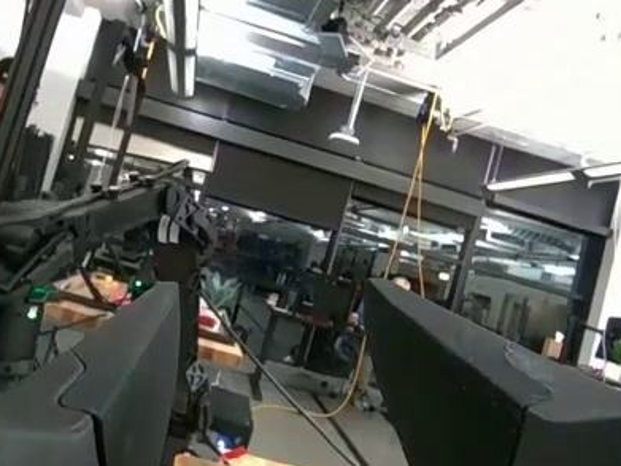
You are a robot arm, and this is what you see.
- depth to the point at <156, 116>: 4.5 m
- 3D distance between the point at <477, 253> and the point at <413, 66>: 1.9 m
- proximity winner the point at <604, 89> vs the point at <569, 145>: the point at <604, 89>
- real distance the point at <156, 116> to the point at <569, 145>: 3.5 m
